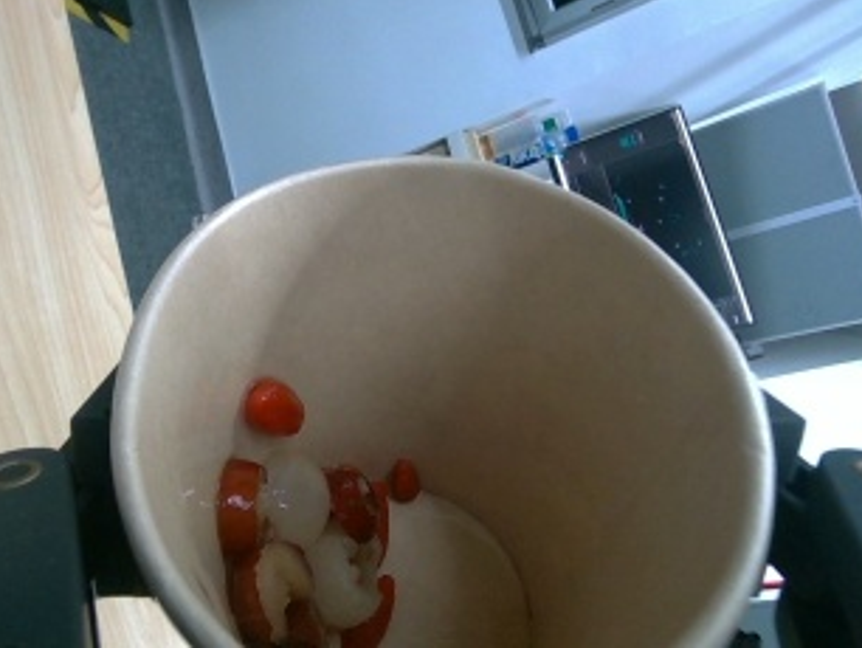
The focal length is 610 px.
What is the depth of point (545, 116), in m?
1.373
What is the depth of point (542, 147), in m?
1.467
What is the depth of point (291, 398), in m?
0.114
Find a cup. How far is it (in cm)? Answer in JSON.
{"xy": [435, 395], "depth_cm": 12.8}
